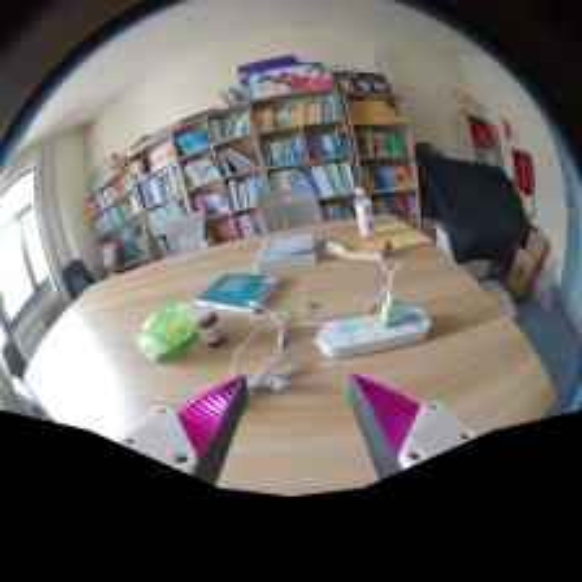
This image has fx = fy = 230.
At what distance from the camera does the spot at (x=287, y=196) appear? -> 1.554 metres.
Measure the straight-line distance from the power strip at (x=372, y=331) to the worktop at (x=287, y=391). -> 0.192 metres.
What is the Euclidean distance between the spot at (x=118, y=183) and the charger at (x=393, y=315)? -> 2.940 metres.
Tell me the distance from the viewpoint to the spot at (x=401, y=253). -> 0.720 metres.
Please tell me the depth of the worktop at (x=287, y=391) as seen from the camera. -> 0.368 metres.
What's the camera depth reading for the power strip at (x=372, y=331)? -> 0.406 metres.
How far is the charger at (x=393, y=315) from me, looking through this camera? -> 0.391 metres.
I'd like to know how much farther the spot at (x=136, y=141) is than the spot at (x=105, y=315) from where the camera is. -> 0.894 metres.
